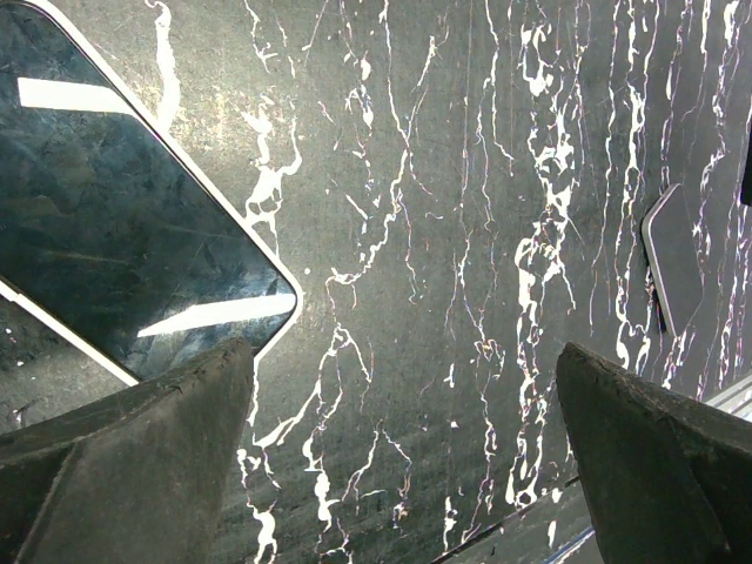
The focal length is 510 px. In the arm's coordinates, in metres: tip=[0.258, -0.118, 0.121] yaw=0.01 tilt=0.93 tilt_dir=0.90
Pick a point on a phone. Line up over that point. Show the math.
Phone: pixel (76, 210)
Going straight down, the gripper lands at: (266, 295)
Error right in the picture ≈ -0.066 m
Error up in the picture ≈ 0.039 m
Picture right, in the arm's axes = (cos(yaw), sin(yaw)) = (cos(0.01), sin(0.01)) = (1.000, 0.010)
Picture up, in the arm's axes = (-sin(yaw), cos(yaw)) = (-0.010, 1.000)
Move = error right × picture right + error up × picture up = -0.066 × (1.000, 0.010) + 0.039 × (-0.010, 1.000) = (-0.066, 0.038) m
Target = tip + move = (0.258, -0.118) + (-0.066, 0.038) = (0.192, -0.080) m
Distance to move = √((-0.066)² + 0.038²) = 0.076 m
Lined up already (within 0.02 m)? 0.076 ≥ 0.02, so no
